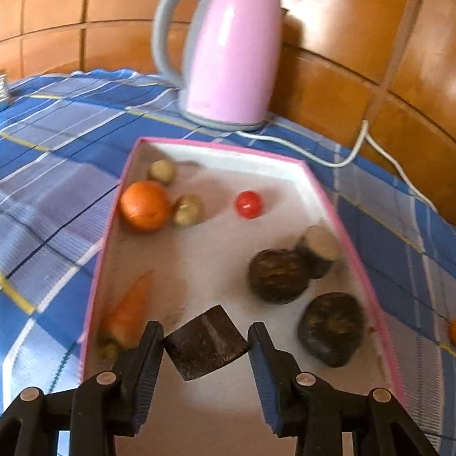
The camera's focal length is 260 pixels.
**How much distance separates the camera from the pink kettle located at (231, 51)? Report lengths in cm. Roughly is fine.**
27 cm

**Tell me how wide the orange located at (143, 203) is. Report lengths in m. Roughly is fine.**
0.04 m

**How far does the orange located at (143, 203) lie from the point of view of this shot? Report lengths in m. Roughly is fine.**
0.18 m

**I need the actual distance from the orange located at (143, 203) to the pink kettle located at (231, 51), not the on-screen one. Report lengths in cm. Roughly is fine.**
26 cm

